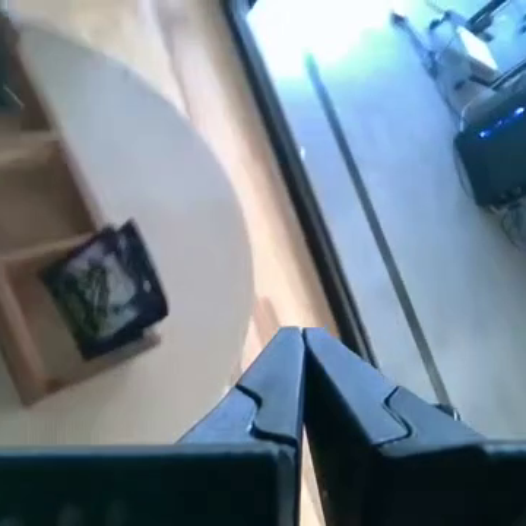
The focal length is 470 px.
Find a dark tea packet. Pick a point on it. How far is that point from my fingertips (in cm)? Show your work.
Where the fingertips would meet: at (309, 344), depth ≈ 10.9 cm
Dark tea packet: at (103, 282), depth ≈ 28.9 cm
Ahead = object depth - fingertip depth = 28.9 - 10.9 = 18.0 cm
Right of the fingertips ≈ -11.0 cm
Down from the fingertips ≈ -0.7 cm
Distance = √(ahead² + right² + down²) = √(18.0² + (-11.0)² + (-0.7)²) = 21.1 cm
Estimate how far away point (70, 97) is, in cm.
39.7
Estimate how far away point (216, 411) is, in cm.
6.5
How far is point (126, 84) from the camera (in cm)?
43.7
